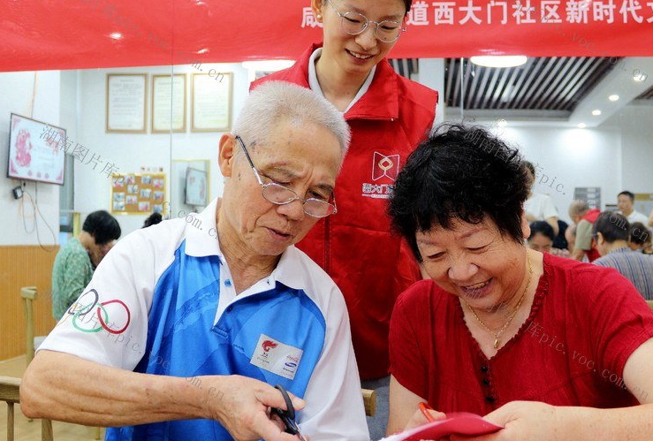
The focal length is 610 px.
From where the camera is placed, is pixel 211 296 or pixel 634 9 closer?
pixel 211 296

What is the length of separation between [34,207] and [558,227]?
3415mm

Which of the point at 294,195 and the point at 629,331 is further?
the point at 294,195

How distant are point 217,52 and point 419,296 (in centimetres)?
173

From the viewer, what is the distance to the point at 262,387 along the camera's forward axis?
101cm

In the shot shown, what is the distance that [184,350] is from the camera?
1.24 metres

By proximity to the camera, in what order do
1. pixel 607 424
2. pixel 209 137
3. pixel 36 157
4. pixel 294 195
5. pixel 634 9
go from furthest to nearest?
pixel 36 157 > pixel 209 137 > pixel 634 9 > pixel 294 195 > pixel 607 424

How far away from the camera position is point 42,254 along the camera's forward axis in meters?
3.49

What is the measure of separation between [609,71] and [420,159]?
2.60 meters

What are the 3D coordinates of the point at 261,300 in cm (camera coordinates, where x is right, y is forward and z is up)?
(-14, 131, -17)

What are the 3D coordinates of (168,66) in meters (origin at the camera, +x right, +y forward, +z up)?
(-0.74, 2.98, 0.72)

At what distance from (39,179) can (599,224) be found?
10.7ft

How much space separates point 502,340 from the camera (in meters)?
1.21

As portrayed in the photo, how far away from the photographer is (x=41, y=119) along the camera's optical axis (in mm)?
3318

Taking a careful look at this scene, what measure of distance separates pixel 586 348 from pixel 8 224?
3.36m

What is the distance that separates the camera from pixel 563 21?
2371mm

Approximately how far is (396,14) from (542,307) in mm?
844

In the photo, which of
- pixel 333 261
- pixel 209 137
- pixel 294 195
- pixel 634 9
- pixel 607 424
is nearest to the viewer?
pixel 607 424

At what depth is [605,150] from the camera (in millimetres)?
4127

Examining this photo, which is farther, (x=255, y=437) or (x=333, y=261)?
(x=333, y=261)

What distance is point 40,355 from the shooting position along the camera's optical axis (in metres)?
1.14

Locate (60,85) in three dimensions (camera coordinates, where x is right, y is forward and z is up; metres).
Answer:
(-1.29, 3.10, 0.65)

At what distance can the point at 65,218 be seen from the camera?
3.43 metres
